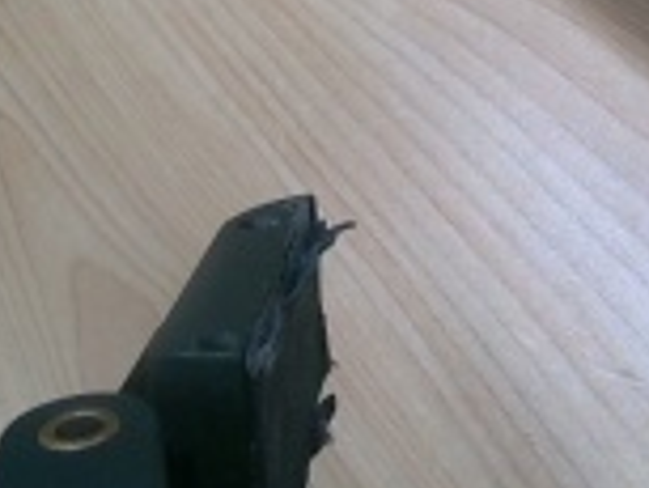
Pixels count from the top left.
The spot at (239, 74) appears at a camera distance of 24.0 cm.
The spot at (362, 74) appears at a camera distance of 22.7 cm.
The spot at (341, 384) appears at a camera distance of 19.5 cm.
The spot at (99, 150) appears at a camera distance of 24.4 cm.
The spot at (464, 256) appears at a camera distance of 19.8 cm.
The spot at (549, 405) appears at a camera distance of 17.9 cm.
